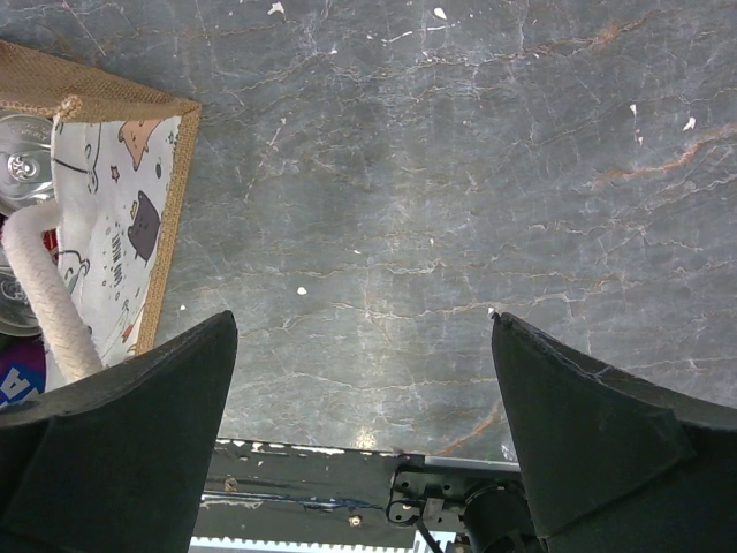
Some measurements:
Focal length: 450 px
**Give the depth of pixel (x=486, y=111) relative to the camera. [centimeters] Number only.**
32.8

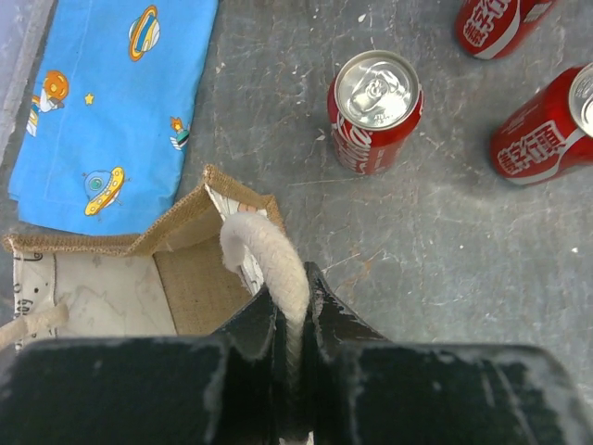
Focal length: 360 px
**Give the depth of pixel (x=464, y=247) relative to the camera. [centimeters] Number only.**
32.6

